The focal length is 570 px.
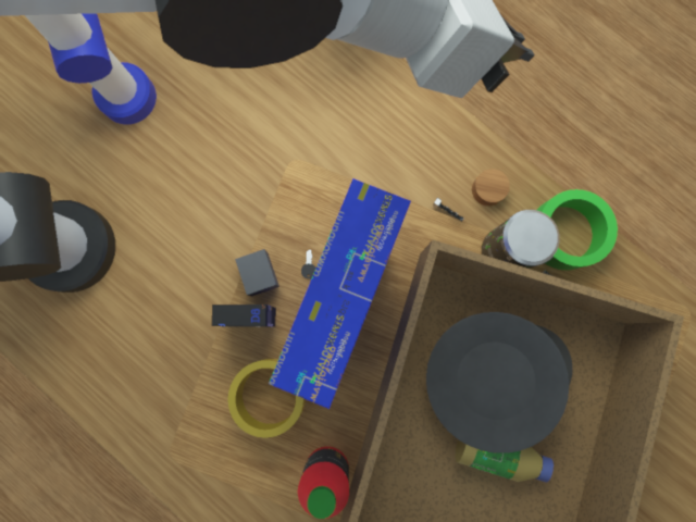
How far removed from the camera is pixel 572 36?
165.2cm

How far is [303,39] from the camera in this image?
316 mm

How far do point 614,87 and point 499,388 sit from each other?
1268 millimetres

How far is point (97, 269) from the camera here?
74.8 centimetres

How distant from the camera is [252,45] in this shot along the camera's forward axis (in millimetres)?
311

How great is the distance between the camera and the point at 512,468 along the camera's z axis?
0.70m

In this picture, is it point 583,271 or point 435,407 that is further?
point 583,271

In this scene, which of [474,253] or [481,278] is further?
[481,278]

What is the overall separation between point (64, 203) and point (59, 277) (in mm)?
99

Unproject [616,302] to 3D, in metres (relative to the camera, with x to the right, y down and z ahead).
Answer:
(0.308, 0.048, 0.654)

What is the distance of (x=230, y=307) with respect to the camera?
0.68m

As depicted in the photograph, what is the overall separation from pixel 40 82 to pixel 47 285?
0.30 m

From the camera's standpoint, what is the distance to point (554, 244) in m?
0.66

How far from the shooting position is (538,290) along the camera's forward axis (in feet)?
2.38

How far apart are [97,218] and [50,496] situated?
1099 millimetres

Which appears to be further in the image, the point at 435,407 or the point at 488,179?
the point at 488,179

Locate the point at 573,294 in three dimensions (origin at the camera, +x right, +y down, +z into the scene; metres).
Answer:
(0.267, 0.039, 0.674)

